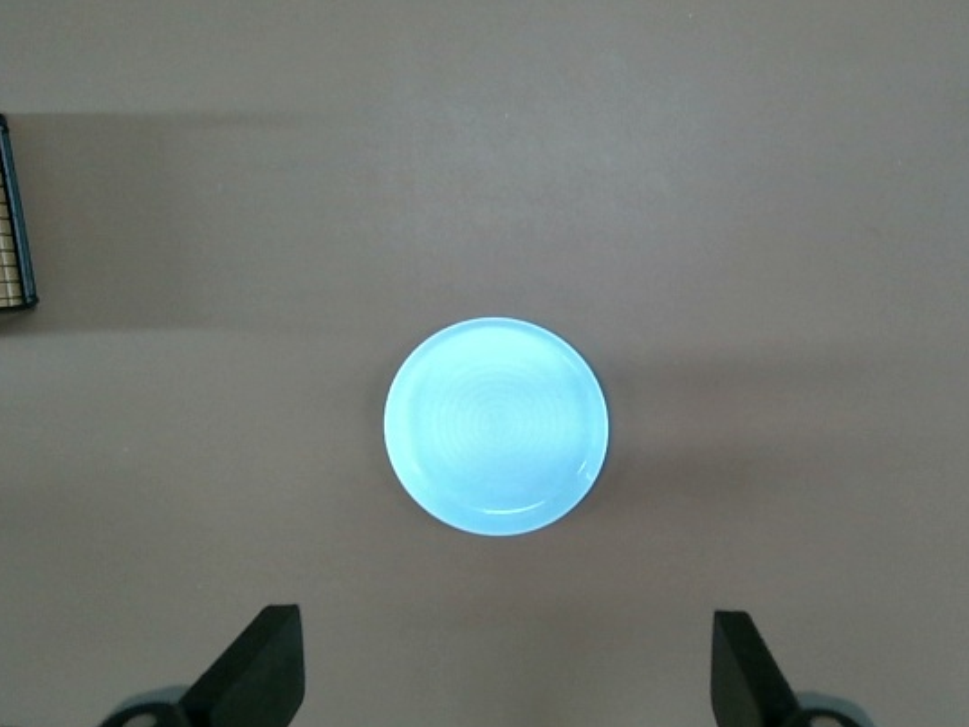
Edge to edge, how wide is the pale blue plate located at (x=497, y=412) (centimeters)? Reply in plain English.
The pale blue plate located at (x=497, y=412) is approximately 18.5 centimeters in width.

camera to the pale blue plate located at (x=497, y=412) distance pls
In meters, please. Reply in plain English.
Looking through the camera, the pale blue plate located at (x=497, y=412) is about 0.589 meters away.

